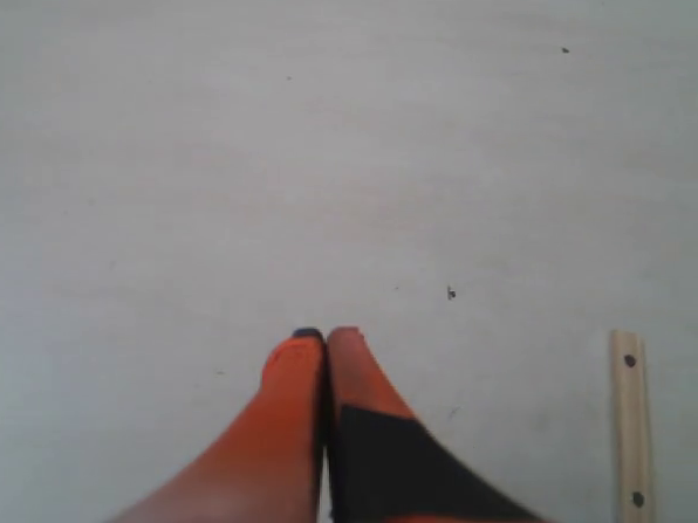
* **the holed stick in-plane fingertip correction (millimetres):** right by 175, down by 155
* **the holed stick observed depth (millimetres):** 332
